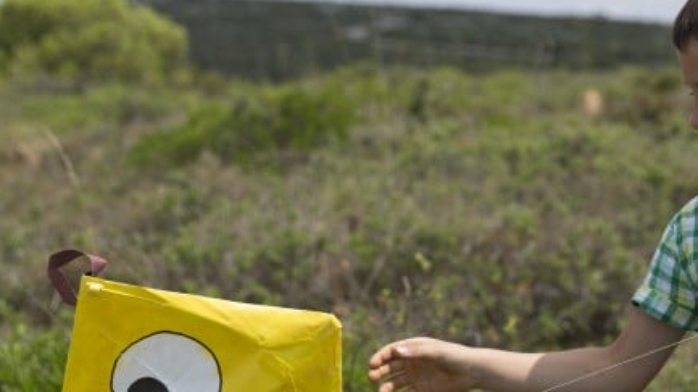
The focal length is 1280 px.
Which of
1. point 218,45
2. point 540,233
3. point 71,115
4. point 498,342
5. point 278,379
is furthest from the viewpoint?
point 218,45

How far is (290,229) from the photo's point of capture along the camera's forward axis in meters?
5.44

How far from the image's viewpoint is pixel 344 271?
517cm

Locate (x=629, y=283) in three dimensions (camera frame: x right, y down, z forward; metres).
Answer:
(1.20, 0.37, 5.38)

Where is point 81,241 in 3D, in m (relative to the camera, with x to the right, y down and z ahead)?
(-1.22, 0.21, 6.10)

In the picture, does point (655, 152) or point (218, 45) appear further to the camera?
point (218, 45)

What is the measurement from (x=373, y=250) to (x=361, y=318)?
34.0 inches

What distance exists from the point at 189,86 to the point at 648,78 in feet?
20.3

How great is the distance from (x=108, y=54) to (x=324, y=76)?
13.3 ft

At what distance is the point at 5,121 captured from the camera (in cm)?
1042

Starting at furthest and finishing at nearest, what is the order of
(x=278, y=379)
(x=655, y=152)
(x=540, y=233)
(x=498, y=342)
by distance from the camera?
(x=655, y=152) > (x=540, y=233) > (x=498, y=342) > (x=278, y=379)

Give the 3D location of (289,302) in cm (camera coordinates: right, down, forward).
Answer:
(-23, 42, 509)

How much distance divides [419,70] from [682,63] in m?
11.9

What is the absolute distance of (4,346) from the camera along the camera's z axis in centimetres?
429

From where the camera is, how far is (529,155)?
749 centimetres

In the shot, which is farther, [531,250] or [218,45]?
[218,45]

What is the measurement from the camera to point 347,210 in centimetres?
598

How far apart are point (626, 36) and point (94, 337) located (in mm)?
17742

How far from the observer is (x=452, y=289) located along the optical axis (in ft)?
16.4

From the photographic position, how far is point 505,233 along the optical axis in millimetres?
5660

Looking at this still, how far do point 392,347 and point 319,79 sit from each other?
10917 mm

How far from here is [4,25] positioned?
56.8 ft

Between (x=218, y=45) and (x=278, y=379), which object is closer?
(x=278, y=379)
